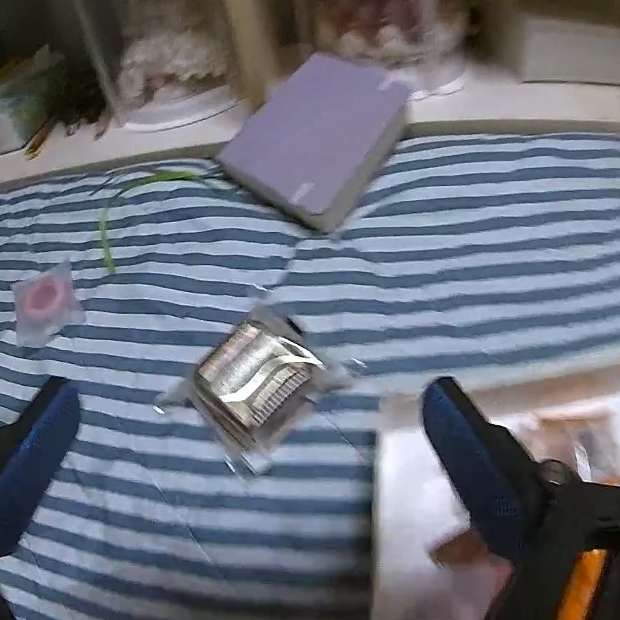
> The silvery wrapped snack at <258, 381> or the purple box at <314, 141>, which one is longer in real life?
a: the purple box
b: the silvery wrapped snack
a: the purple box
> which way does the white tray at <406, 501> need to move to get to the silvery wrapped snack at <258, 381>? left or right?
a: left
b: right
a: left
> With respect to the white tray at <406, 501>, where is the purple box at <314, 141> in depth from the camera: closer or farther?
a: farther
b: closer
a: farther
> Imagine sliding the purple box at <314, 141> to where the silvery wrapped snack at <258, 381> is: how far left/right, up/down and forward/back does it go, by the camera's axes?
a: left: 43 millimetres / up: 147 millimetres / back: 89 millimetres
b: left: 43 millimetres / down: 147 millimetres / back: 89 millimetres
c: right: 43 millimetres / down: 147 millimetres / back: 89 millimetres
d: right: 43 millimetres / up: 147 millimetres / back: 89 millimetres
b: left: 43 millimetres / down: 147 millimetres / back: 89 millimetres
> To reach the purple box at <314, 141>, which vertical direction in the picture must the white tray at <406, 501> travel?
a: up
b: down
a: up
